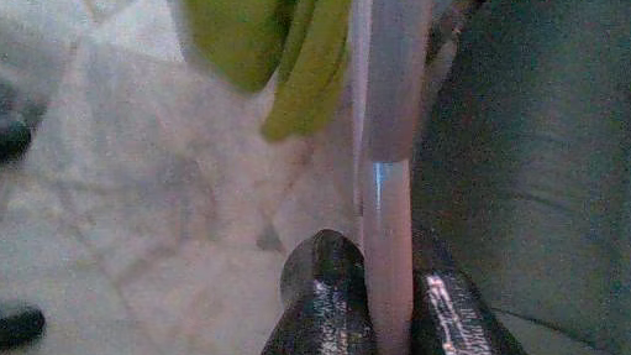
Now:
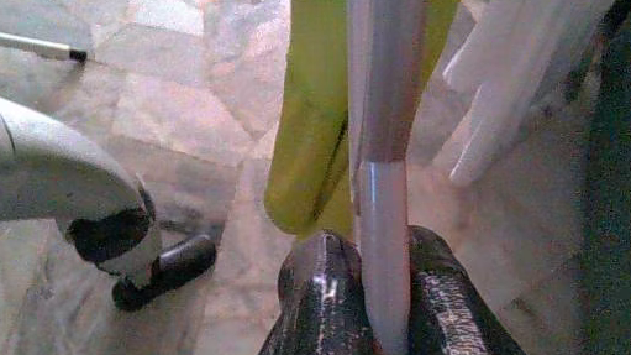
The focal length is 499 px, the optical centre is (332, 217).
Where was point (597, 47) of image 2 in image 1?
[459, 17]
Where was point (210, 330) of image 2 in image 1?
[12, 224]
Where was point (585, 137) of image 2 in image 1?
[431, 100]
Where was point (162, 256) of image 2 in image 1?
out of view
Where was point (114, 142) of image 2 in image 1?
out of view
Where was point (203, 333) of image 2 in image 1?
[2, 226]
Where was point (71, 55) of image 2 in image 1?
out of view
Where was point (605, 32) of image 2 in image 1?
[469, 5]
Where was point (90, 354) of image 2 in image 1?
out of view
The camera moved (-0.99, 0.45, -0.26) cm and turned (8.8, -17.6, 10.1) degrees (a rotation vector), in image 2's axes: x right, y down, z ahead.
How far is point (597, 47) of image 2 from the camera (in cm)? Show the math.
Same point in image 1: (459, 17)
Lens distortion: small
With the camera's turn undone = (459, 17) rotated by (-8.8, 17.6, -10.1) degrees = (593, 49)
Parallax in x = 593 - 597 = -4 px, too small to triangulate
Estimated depth ≈ 109.6 cm
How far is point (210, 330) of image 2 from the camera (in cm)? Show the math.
Same point in image 1: (12, 224)
Lens distortion: small
With the camera's turn undone = (12, 224) rotated by (-8.8, 17.6, -10.1) degrees = (205, 333)
Parallax in x = 205 - 210 = -5 px, too small to triangulate
Estimated depth ≈ 82.7 cm
